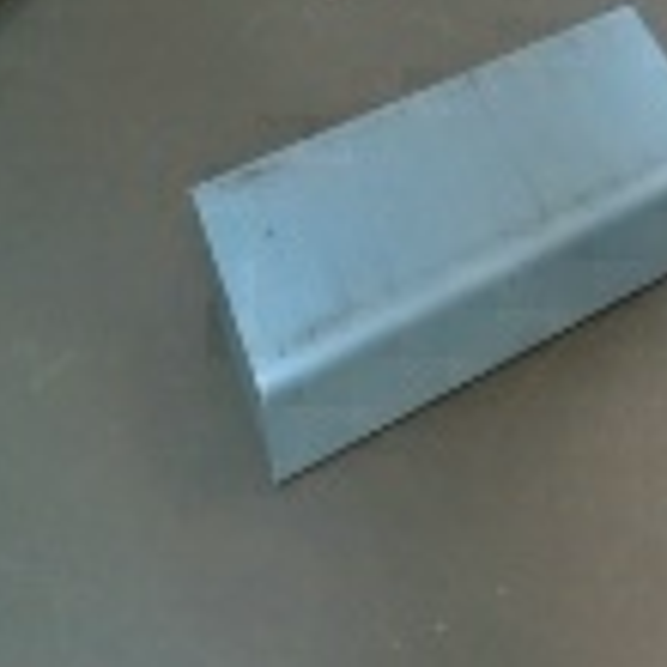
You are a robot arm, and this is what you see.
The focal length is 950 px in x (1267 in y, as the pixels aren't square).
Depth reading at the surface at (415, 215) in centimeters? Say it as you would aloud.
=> Eighteen centimetres.
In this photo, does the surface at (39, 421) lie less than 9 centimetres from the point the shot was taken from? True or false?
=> False.
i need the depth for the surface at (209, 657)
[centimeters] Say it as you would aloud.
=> Seventeen centimetres.
